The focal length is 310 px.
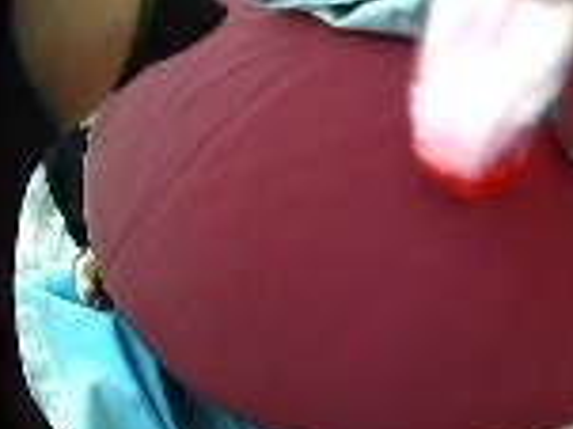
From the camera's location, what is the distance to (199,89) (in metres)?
0.28

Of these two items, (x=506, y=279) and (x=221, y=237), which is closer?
(x=506, y=279)

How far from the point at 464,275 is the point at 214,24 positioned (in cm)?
35.8

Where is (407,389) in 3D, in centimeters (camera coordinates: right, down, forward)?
(5.1, 9.0, 13.7)

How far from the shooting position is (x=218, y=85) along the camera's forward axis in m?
0.27

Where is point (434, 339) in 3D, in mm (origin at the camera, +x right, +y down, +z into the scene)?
(67, 65, 137)

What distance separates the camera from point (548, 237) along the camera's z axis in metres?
0.12

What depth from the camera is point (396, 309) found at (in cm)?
15.0

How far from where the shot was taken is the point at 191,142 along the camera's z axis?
0.838 feet

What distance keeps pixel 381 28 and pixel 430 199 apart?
0.505ft

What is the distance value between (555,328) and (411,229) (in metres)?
0.10

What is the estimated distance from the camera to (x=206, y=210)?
22.7 centimetres

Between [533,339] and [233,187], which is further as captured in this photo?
[233,187]

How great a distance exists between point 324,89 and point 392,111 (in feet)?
0.19

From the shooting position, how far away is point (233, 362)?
0.19 m

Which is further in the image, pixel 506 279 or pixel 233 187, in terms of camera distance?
pixel 233 187

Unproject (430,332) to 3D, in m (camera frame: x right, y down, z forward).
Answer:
(0.066, 0.061, 0.139)

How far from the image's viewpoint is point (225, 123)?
244mm

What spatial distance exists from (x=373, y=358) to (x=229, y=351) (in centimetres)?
9.2

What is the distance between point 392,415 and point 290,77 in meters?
0.23

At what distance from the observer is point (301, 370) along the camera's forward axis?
0.17 meters
